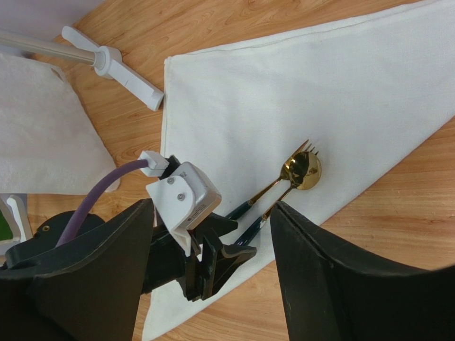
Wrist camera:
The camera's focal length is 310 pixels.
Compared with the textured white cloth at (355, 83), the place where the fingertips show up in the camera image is lower.
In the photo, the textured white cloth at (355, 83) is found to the right of the gripper.
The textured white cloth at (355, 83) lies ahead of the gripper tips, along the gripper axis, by 7.7 in.
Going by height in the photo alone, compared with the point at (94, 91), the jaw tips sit lower.
